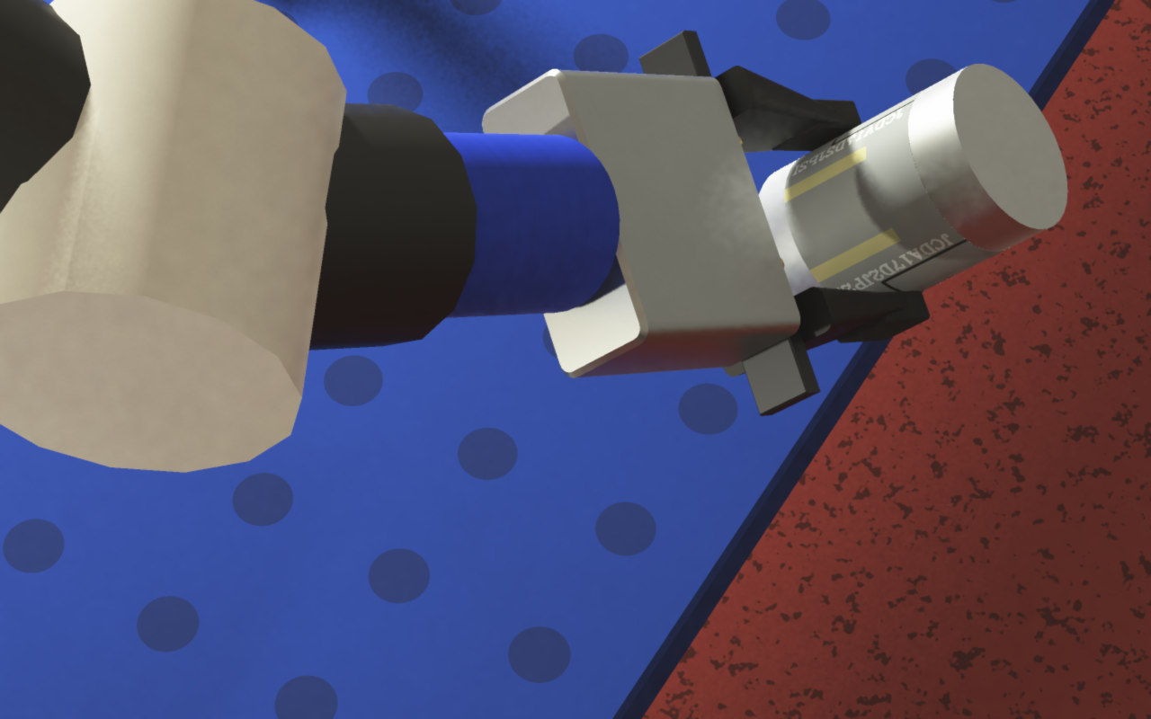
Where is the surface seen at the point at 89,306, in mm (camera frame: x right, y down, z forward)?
(-94, -10, 586)

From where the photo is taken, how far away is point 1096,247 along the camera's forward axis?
6.739ft

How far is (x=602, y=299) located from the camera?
722mm

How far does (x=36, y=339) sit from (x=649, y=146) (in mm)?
196

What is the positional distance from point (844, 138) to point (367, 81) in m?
0.30

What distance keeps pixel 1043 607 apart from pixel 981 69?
1151 mm

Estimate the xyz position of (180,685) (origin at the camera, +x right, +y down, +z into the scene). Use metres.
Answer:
(-0.124, 0.103, 0.951)

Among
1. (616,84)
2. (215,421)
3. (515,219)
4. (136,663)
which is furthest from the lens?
(136,663)

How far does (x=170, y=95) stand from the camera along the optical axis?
606mm

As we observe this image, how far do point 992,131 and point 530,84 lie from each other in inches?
5.28

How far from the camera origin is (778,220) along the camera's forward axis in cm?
81.9

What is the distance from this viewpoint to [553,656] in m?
0.96

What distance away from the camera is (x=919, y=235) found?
2.608ft

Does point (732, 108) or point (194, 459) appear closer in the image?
point (194, 459)

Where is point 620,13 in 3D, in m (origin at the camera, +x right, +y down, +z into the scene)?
(0.016, -0.125, 1.091)

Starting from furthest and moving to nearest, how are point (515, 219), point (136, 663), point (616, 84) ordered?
point (136, 663)
point (616, 84)
point (515, 219)

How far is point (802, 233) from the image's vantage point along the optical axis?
813 mm

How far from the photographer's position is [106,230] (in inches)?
23.20

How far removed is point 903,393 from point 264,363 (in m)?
1.42

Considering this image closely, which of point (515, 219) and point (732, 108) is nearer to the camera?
point (515, 219)

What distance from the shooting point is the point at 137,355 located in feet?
1.97

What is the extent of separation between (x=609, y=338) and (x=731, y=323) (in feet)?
0.12

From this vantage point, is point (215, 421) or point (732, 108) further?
point (732, 108)
